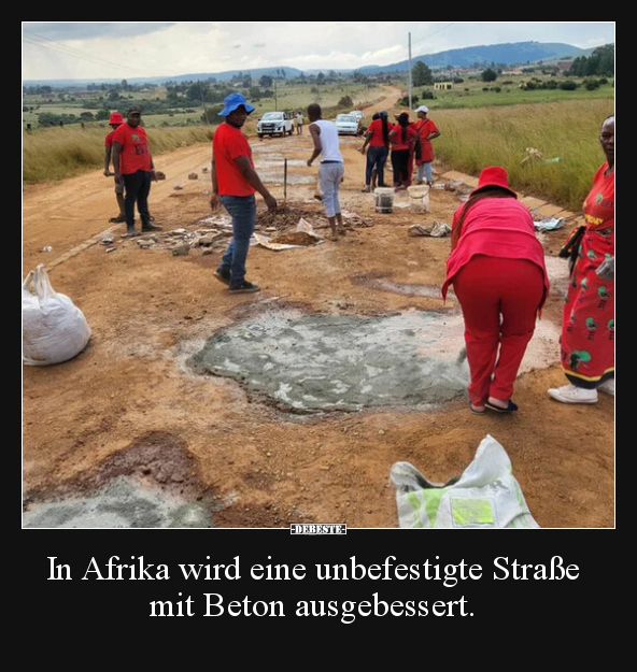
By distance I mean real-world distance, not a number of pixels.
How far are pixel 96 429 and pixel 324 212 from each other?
21.8 feet

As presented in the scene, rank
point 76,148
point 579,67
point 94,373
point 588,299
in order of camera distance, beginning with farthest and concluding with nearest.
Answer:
point 579,67, point 76,148, point 94,373, point 588,299

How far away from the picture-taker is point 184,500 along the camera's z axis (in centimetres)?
286

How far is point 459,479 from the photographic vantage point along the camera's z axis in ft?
8.59

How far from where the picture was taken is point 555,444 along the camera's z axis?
323 cm

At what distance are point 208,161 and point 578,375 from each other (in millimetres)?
16419

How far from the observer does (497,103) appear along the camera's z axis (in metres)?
36.4

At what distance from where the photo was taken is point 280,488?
2.92 meters

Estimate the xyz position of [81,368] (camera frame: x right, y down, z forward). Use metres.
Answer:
(-1.76, 0.24, 4.29)

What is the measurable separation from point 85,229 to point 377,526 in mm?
7905

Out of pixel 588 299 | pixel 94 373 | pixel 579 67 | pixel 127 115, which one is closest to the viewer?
pixel 588 299

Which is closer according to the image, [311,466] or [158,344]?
[311,466]

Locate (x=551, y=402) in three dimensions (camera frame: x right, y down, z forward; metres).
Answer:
(1.48, 0.42, 3.67)

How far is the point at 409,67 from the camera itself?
23.8m

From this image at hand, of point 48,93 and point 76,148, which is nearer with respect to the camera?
point 76,148

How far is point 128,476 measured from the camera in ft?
10.0

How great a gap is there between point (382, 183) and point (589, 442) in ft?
29.2

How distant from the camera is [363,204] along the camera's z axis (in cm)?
1033

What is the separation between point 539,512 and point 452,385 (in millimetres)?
1242

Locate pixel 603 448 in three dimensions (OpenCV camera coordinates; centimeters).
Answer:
(158, 63, 322)

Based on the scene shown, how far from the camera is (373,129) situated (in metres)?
10.5

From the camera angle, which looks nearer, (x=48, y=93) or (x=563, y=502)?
(x=563, y=502)

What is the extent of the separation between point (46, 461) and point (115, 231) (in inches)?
237
